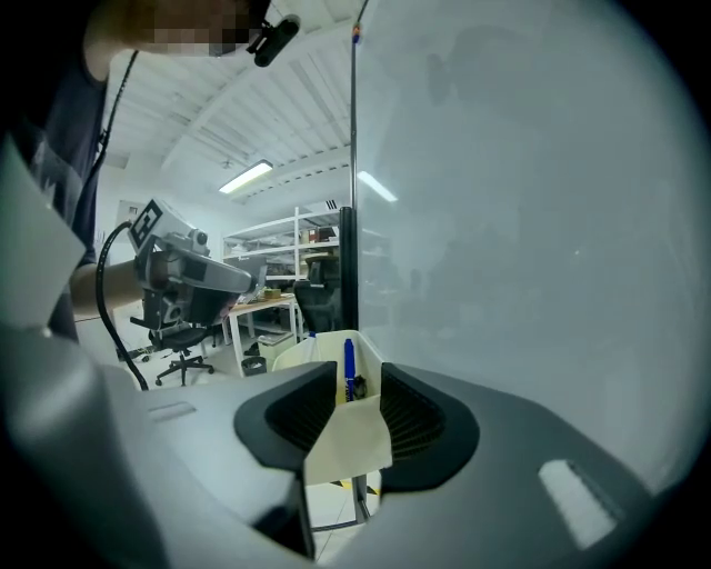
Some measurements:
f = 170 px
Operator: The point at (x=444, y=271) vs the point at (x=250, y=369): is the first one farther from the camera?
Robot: No
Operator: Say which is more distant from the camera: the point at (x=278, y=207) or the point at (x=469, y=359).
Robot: The point at (x=278, y=207)
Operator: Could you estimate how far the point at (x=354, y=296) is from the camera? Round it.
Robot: 23 cm
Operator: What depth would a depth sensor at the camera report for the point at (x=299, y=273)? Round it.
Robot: 219 cm
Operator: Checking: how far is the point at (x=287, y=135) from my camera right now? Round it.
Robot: 164 cm
